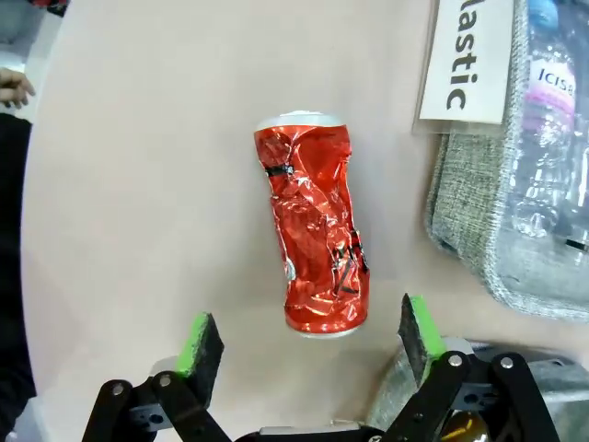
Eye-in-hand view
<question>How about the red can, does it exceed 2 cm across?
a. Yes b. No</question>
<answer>a</answer>
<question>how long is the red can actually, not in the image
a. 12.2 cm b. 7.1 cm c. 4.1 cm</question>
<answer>a</answer>
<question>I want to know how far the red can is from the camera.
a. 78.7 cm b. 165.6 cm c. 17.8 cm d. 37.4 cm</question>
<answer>c</answer>
